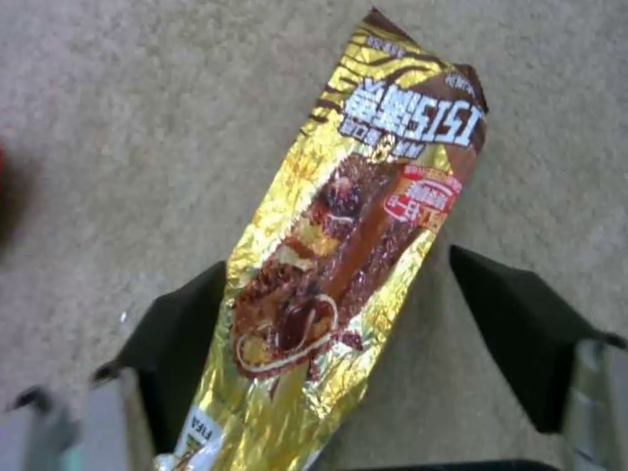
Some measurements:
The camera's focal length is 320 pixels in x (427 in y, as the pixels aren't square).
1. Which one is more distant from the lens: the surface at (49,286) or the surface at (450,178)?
the surface at (49,286)
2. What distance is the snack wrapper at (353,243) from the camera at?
13.0 centimetres
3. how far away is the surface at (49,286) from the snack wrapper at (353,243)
15.5 centimetres
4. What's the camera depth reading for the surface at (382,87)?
14.6 centimetres
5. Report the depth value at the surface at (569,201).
13.5 centimetres
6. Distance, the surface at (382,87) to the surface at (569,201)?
8.7 centimetres
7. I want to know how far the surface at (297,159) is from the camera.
14.7 centimetres
